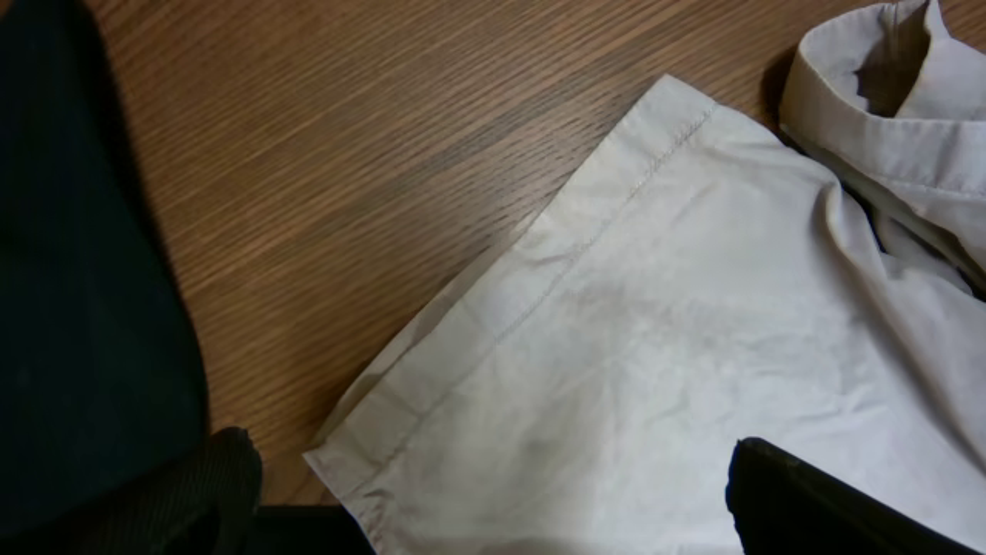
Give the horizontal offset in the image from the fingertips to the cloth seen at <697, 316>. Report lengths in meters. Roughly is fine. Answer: 0.10 m right
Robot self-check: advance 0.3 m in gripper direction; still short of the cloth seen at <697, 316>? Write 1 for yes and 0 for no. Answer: 0
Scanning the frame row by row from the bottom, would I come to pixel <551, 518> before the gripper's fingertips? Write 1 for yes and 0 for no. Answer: 1
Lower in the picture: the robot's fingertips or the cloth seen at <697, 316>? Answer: the robot's fingertips
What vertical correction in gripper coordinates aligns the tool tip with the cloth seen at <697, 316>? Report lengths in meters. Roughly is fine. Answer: 0.05 m down
